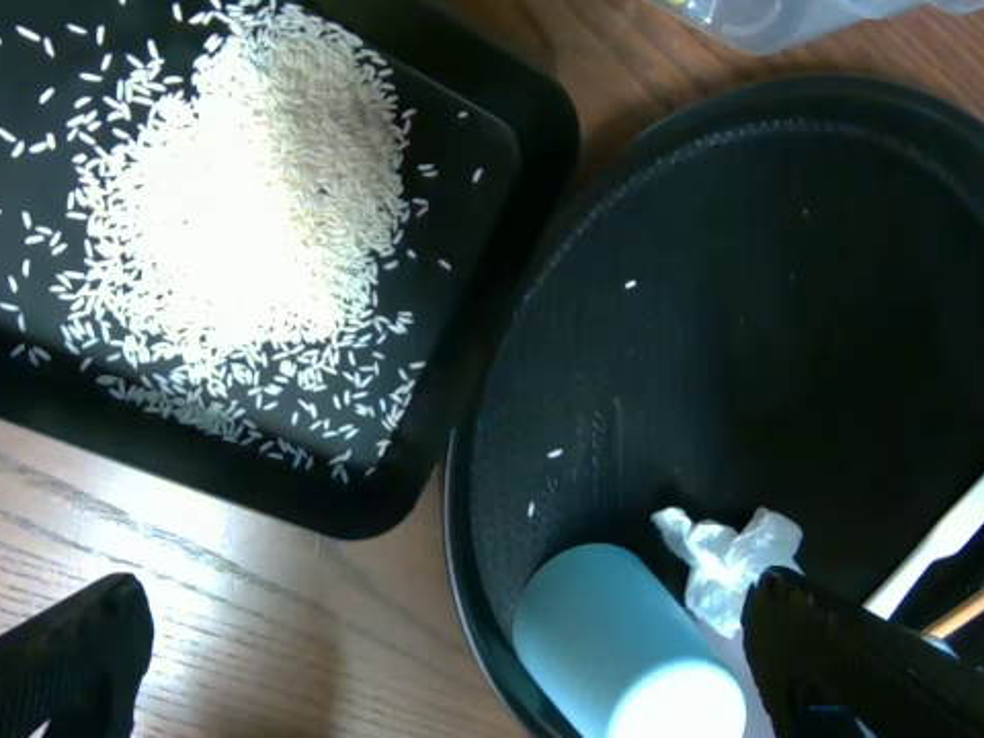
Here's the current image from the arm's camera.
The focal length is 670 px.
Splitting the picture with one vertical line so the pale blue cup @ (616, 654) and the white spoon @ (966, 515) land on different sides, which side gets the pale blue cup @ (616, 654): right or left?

left

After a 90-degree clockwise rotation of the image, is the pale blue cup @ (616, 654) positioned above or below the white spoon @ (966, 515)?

above

